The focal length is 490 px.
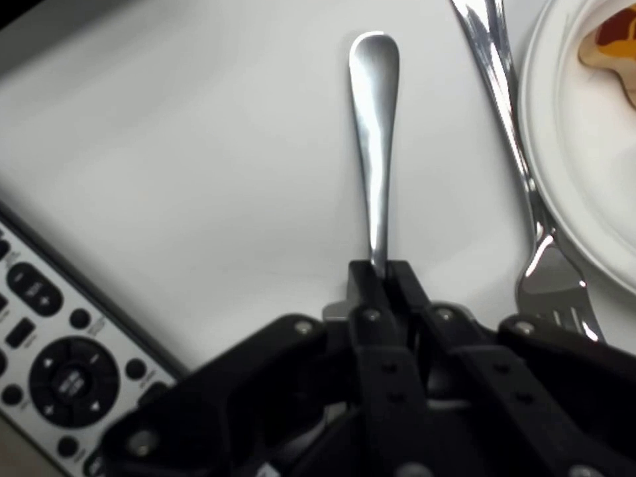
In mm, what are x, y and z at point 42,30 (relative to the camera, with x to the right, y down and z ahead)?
(-109, -83, 187)

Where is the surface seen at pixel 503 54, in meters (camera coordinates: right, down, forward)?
(0.071, -0.071, 0.191)

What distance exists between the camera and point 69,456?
0.508 feet

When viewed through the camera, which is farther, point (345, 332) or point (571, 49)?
point (571, 49)

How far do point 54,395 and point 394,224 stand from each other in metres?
0.13

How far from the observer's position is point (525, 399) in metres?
0.09

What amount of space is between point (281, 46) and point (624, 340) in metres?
0.17

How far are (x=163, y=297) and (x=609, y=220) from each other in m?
0.17

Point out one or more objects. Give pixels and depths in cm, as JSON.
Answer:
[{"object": "remote", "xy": [15, 298], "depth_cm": 15.8}, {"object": "plate", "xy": [538, 126], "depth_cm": 17.8}, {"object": "fork", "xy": [501, 99], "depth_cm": 19.0}, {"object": "silver spoon", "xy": [376, 113], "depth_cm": 18.6}]

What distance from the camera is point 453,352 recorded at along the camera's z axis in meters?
0.11

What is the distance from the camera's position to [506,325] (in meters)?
0.12

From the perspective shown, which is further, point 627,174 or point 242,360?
point 627,174

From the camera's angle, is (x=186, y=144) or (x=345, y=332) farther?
(x=186, y=144)

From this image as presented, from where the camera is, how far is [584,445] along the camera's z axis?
0.254 ft

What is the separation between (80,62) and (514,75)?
0.552 feet

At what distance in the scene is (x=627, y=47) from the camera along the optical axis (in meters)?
0.18

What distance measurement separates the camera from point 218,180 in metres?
0.18

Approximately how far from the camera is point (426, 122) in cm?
18.9
